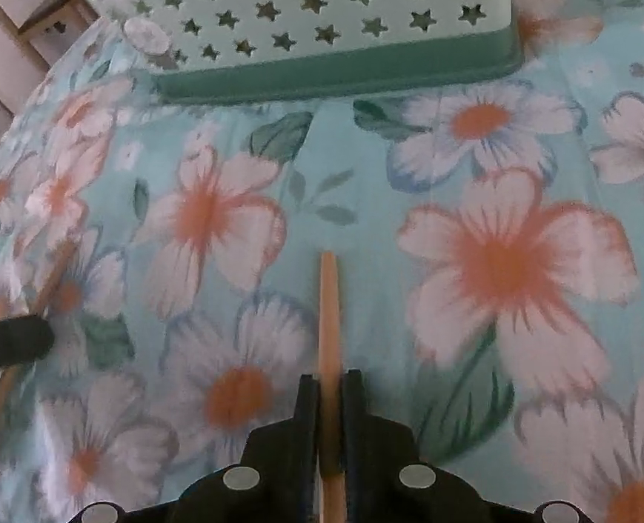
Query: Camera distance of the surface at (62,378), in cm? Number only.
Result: 14.8
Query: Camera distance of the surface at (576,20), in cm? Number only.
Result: 15.3
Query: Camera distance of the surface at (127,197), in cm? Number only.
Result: 18.1
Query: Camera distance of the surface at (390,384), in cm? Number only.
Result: 11.1
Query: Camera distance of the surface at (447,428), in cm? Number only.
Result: 10.0
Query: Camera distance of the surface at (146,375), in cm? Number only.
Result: 13.6
